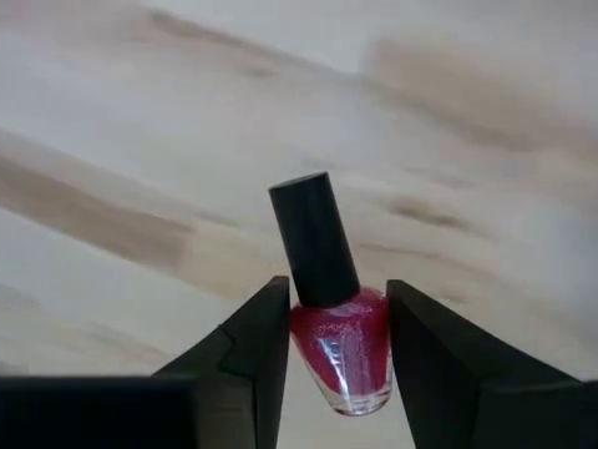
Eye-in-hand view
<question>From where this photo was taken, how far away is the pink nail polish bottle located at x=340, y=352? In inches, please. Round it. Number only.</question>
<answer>4</answer>
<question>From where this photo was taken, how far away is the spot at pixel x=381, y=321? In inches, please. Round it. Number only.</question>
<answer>4</answer>
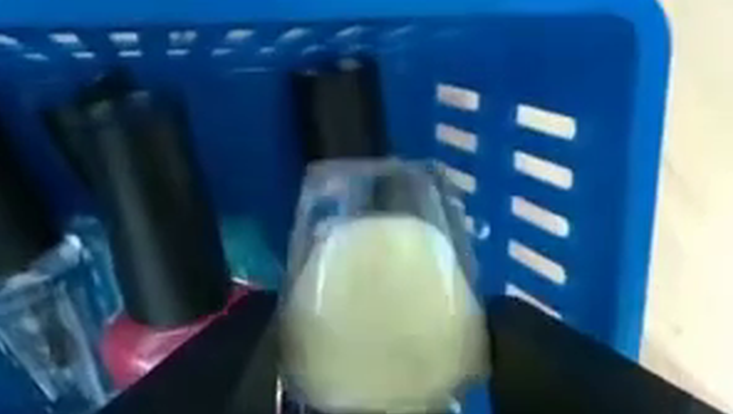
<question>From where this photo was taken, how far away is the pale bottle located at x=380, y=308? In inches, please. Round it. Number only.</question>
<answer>4</answer>
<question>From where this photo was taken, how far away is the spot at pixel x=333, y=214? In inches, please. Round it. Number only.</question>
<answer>4</answer>
